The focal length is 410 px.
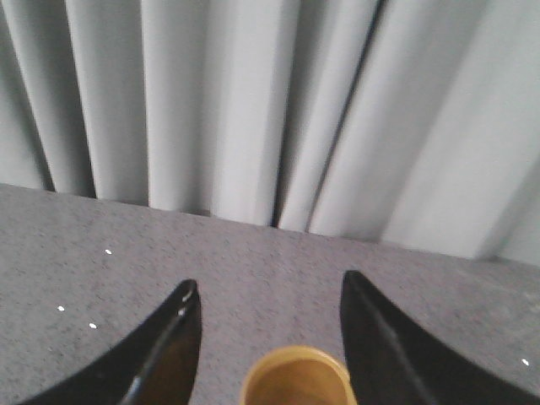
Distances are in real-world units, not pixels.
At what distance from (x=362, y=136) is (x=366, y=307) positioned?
0.43 meters

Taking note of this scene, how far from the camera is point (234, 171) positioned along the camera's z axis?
1.882 feet

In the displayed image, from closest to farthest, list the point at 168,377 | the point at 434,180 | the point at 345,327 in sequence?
the point at 168,377
the point at 345,327
the point at 434,180

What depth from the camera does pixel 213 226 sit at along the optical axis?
59.9 cm

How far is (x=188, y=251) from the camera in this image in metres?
0.55

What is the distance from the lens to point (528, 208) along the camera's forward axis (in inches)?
22.81

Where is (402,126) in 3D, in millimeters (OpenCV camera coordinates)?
(168, -81, 517)

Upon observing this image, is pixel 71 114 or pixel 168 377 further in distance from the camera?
pixel 71 114

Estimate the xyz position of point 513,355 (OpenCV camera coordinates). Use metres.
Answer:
(0.276, 0.183, 0.469)

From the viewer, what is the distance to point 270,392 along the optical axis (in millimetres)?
316

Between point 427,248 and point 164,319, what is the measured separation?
595 mm

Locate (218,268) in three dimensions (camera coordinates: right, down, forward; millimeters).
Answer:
(-62, 98, 534)

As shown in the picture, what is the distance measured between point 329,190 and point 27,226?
1.349ft

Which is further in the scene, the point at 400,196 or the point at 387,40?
the point at 400,196

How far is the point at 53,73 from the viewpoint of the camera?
52.8 centimetres

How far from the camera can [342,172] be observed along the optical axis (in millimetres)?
541

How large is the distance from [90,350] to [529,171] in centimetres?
53.7

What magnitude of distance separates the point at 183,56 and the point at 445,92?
317mm

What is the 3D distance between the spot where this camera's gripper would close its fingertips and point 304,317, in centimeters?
38.5

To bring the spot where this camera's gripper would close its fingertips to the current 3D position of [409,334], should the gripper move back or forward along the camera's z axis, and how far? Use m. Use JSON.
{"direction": "back", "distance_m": 0.036}

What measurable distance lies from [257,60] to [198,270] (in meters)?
0.27

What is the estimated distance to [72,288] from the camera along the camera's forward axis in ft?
1.60

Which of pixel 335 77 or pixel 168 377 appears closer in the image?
pixel 168 377

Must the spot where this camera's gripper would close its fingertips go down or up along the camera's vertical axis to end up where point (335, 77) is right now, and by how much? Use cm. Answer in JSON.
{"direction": "up", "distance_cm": 16.1}

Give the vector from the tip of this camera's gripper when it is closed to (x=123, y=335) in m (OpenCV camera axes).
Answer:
(-0.156, 0.120, 0.328)

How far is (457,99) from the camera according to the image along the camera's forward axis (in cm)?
50.5

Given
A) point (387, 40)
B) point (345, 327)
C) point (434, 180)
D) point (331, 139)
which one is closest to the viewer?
point (345, 327)
